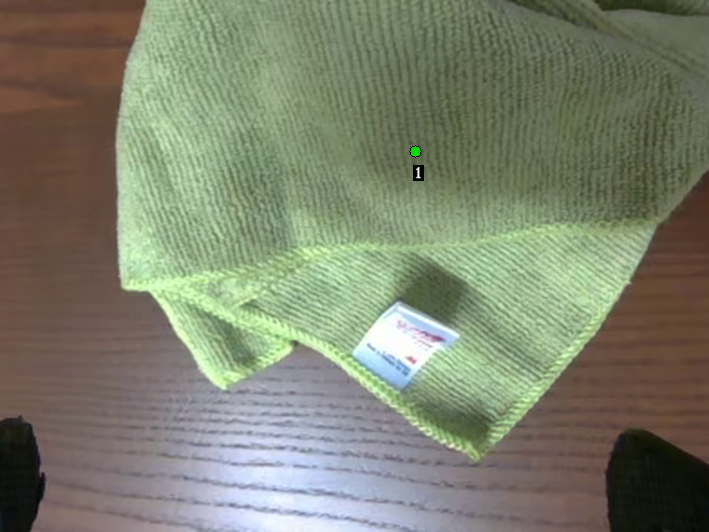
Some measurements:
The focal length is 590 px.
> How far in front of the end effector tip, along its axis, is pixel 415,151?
7.2 cm more.
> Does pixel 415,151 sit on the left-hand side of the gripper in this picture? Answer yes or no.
No
